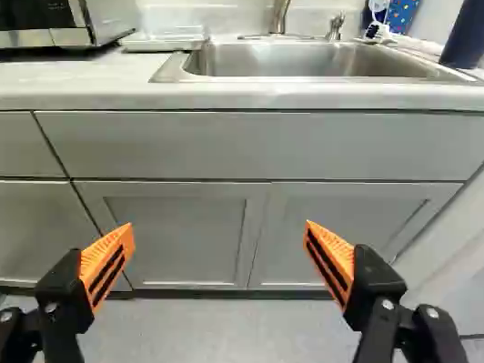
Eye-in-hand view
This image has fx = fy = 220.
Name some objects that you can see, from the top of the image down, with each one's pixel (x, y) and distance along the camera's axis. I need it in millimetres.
white dish brush: [377, 32], 652 mm
gray cabinet: [387, 217], 531 mm
gray cabinet: [187, 235], 580 mm

